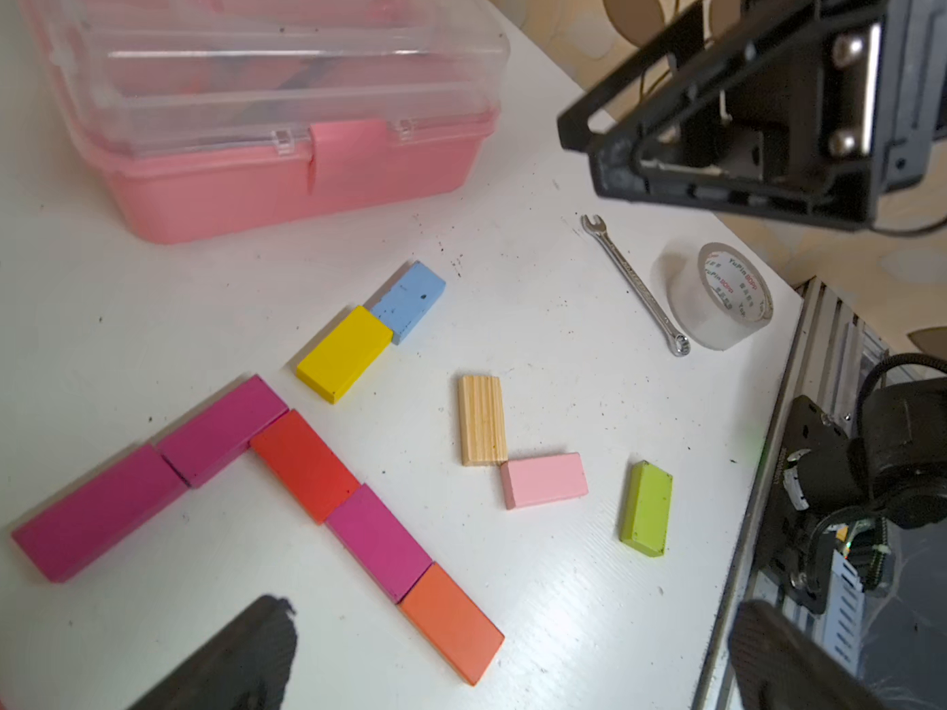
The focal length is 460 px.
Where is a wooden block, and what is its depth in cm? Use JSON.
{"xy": [437, 606], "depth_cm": 25.9}
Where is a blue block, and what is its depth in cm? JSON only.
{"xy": [410, 298], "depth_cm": 33.1}
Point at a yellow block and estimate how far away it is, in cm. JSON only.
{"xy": [356, 343], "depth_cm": 30.2}
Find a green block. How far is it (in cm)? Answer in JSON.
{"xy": [650, 481], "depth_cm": 34.9}
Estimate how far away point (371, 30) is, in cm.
26.5
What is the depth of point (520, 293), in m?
0.392
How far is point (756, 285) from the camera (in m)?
0.469
